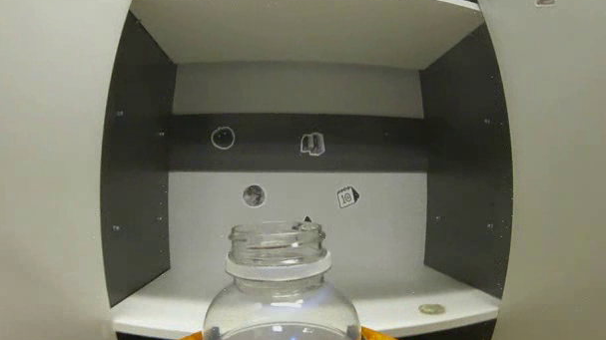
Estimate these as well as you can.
<question>Which is nearer to us in this shot, the surface at (486, 182) or the surface at (316, 128)?</question>
<answer>surface at (486, 182)</answer>
<question>Please tell me the depth of the surface at (110, 278) as seen from the camera. (in mm) Number only.</question>
<answer>294</answer>
<question>Depth-wise, which is further back, the surface at (351, 93) or the surface at (270, 249)?</question>
<answer>surface at (351, 93)</answer>
<question>depth from camera for the surface at (176, 98)
(in mm) Number only.</question>
<answer>550</answer>
<question>Please estimate how far the surface at (176, 98) lies from the surface at (351, 93). (in mm) Number only.</question>
<answer>322</answer>
<question>What's the distance from my viewpoint to the surface at (215, 111) (mm)? Number only.</question>
<answer>555</answer>
